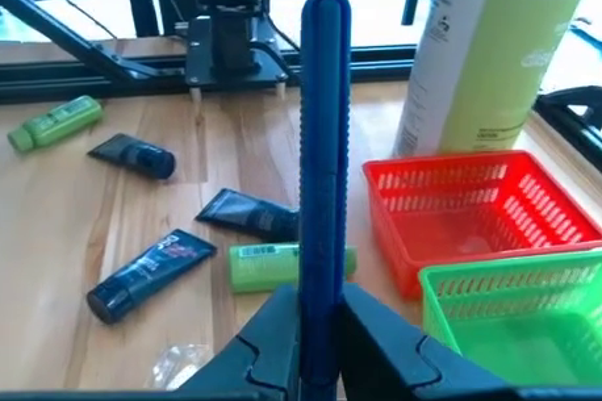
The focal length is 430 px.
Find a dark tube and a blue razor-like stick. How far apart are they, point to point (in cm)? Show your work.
Dark tube: pixel (182, 250), depth: about 34.1 cm
Blue razor-like stick: pixel (324, 46), depth: about 7.9 cm
Gap in the image plane: about 10.2 cm
Depth gap = 34.1 - 7.9 = 26.2 cm
Distance = sqrt(gap in the image plane^2 + depth gap^2) = sqrt(10.2^2 + 26.2^2) = 28.1 cm
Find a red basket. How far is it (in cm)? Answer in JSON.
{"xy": [464, 207], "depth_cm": 38.9}
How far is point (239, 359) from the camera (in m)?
0.066
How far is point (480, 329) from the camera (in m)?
0.302
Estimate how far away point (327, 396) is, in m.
0.095
